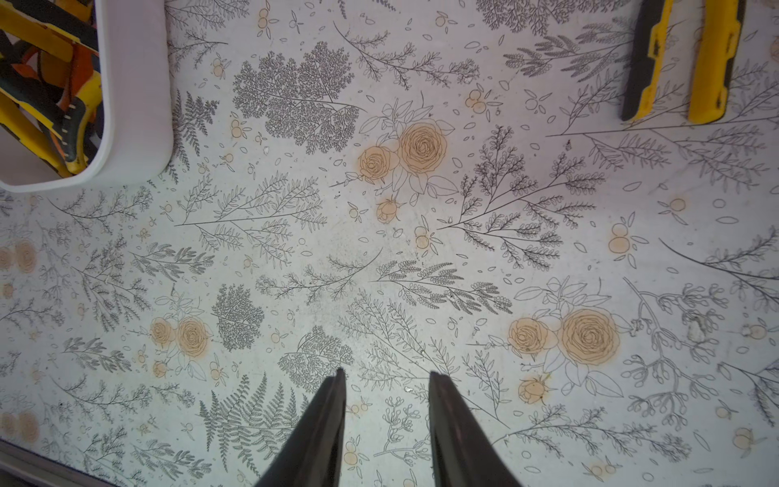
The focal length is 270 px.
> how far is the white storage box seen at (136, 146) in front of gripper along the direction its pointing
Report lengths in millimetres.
197mm
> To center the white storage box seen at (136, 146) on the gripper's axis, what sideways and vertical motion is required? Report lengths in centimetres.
Left 23.1cm, up 4.7cm
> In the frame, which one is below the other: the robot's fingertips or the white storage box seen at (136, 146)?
The robot's fingertips
